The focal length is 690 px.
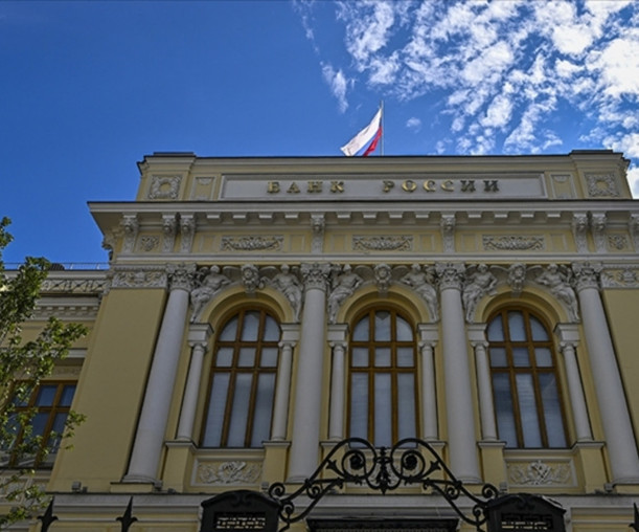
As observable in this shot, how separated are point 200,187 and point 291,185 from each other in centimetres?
266

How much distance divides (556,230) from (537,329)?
2.81 m

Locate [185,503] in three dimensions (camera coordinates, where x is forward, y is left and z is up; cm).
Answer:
(1473, 285, -504)

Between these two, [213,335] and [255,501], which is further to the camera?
[213,335]

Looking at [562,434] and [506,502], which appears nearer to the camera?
[506,502]

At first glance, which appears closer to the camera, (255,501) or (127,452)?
(255,501)

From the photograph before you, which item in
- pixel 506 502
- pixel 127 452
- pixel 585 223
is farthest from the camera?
pixel 585 223

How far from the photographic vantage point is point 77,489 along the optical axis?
49.2ft

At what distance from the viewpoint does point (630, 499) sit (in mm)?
14328

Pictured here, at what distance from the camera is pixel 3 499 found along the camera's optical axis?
16359mm

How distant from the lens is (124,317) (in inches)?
700

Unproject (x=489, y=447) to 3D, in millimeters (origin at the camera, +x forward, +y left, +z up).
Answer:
(15531, -3821, -4067)

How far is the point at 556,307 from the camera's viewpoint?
58.2 feet

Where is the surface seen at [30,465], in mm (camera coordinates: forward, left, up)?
(17391, 7245, -5000)

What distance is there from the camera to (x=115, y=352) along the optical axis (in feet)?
56.4

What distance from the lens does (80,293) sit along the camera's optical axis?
2066cm

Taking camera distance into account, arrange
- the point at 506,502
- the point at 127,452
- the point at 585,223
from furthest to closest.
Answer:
the point at 585,223 > the point at 127,452 > the point at 506,502

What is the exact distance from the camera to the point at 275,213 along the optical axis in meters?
19.0

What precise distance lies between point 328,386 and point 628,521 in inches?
275

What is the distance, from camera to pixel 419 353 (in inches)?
681

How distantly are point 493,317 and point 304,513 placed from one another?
10.7m

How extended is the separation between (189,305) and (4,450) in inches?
242

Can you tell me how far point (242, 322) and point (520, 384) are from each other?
23.9ft
